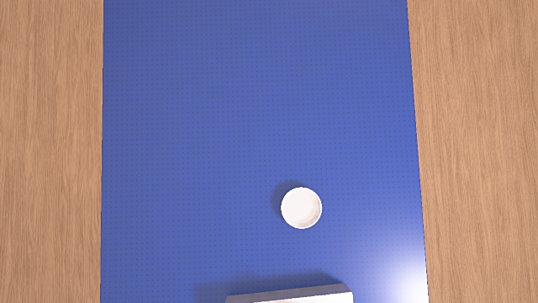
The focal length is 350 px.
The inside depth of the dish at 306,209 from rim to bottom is 0.6 in.
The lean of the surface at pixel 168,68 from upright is 90°.
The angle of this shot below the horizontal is 85°.
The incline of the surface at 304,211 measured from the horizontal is 0°.
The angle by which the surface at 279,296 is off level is 89°.
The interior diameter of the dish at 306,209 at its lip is 2.6 in.
